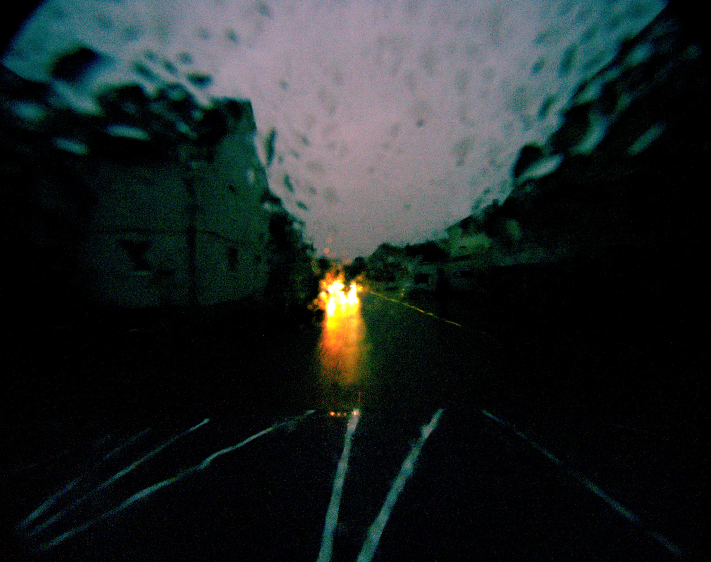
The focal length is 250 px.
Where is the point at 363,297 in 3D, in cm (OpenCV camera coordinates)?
(64, 143, 2566)

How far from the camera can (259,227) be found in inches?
593

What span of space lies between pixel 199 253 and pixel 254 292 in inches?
207

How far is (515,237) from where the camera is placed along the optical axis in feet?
45.2

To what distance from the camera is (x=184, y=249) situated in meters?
8.98

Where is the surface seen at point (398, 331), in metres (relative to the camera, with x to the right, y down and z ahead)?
(1.38, 1.58, 8.35)

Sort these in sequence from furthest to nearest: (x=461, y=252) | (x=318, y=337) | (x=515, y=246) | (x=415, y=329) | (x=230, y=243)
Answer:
1. (x=461, y=252)
2. (x=515, y=246)
3. (x=230, y=243)
4. (x=415, y=329)
5. (x=318, y=337)

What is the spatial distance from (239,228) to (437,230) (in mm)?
62081

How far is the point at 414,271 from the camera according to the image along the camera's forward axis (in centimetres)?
1995

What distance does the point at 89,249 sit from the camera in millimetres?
8756

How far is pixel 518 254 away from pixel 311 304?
442 inches

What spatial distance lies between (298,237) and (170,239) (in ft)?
81.0

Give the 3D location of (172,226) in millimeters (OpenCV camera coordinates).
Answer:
(-6557, -2015, 8862)

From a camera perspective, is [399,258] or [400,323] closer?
[400,323]

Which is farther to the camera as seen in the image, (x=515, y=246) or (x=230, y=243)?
(x=515, y=246)

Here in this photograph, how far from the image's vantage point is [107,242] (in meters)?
8.78

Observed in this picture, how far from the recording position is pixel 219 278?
33.0 ft

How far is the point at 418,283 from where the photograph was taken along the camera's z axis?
20153mm

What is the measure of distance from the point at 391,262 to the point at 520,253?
1881 inches

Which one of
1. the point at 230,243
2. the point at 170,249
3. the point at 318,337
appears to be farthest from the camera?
the point at 230,243

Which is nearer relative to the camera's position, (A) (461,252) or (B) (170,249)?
(B) (170,249)

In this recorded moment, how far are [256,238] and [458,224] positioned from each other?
33.4 m

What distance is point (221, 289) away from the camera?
33.1ft
